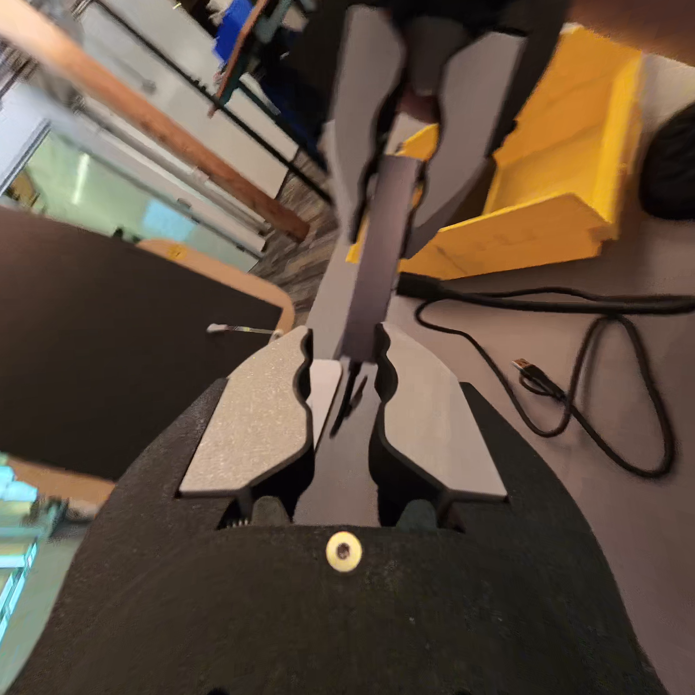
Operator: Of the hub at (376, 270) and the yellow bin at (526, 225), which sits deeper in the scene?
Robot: The yellow bin
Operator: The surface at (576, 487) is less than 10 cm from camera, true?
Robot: Nope
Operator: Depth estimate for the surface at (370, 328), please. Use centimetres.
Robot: Around 15.2 cm
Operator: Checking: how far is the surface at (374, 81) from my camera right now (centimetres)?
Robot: Around 12.8 cm
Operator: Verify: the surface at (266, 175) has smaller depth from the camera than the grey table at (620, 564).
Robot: Nope
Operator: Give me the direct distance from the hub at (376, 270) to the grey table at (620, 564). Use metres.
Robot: Around 0.254 m
